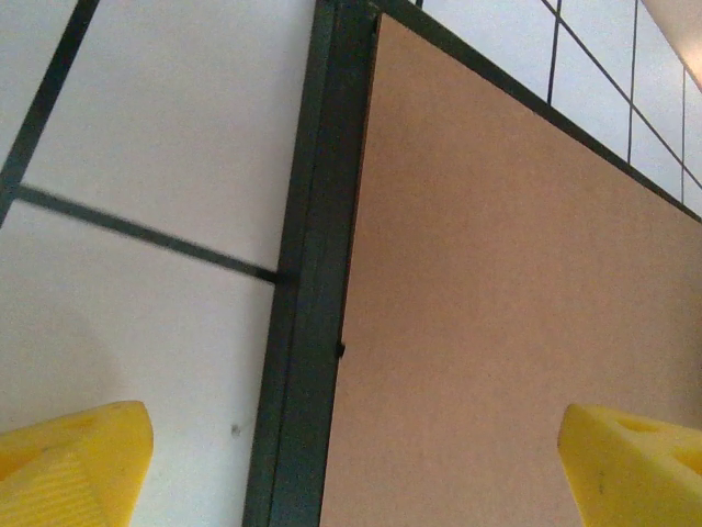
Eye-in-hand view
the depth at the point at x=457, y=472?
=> about 16.6 centimetres
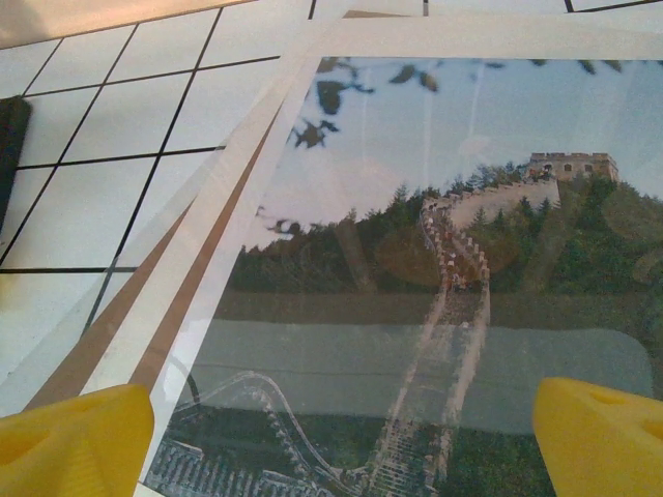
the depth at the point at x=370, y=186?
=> about 24.6 centimetres
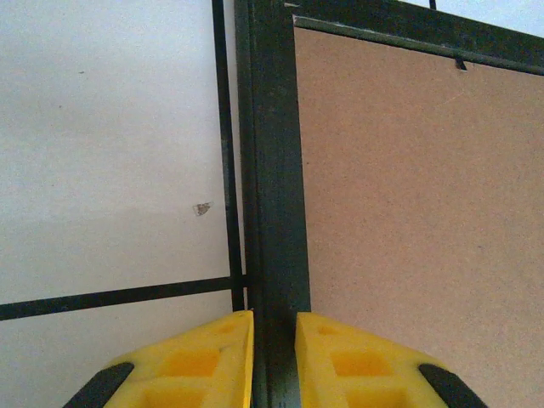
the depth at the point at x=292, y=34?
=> about 11.3 centimetres
